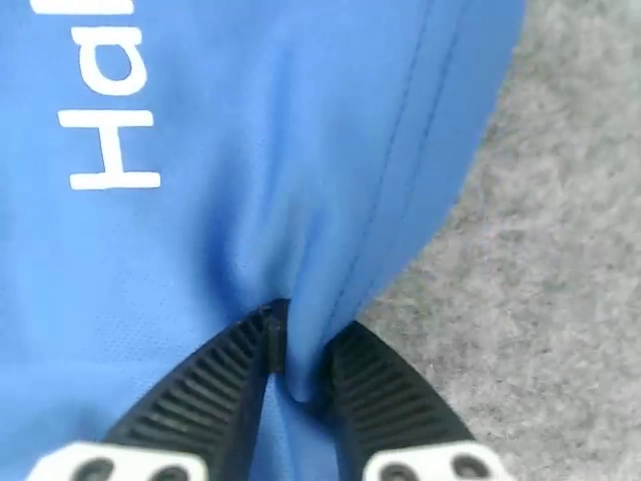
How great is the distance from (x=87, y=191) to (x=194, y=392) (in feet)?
0.193

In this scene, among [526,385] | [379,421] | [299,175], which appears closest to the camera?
[379,421]

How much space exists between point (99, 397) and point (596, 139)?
150 millimetres

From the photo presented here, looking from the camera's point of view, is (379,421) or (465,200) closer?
(379,421)

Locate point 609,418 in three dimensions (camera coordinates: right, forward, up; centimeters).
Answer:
(9.1, 14.1, -5.7)

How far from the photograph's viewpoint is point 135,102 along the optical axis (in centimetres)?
10.9

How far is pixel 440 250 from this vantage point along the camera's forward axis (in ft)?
0.401

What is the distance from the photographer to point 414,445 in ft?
0.267

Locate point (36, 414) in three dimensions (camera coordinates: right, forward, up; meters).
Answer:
(-0.082, 0.134, -0.052)

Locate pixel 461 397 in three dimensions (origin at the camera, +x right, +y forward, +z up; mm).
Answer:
(44, 139, -49)

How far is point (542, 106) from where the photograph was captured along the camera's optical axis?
0.356 feet

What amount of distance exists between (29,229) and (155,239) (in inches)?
1.28

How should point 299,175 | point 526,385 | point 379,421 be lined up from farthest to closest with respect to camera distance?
point 526,385 → point 299,175 → point 379,421

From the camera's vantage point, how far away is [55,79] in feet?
0.351

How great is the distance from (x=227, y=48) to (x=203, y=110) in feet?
0.050

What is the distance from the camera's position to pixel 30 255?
0.395ft

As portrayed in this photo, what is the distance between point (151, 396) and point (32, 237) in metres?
0.059

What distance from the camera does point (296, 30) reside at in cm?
10.0

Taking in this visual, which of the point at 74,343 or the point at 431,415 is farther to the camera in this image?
the point at 74,343

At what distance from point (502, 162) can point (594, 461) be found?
0.107m

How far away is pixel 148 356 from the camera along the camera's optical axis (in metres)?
0.129

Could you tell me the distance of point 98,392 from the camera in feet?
0.433

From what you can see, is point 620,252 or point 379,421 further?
point 620,252
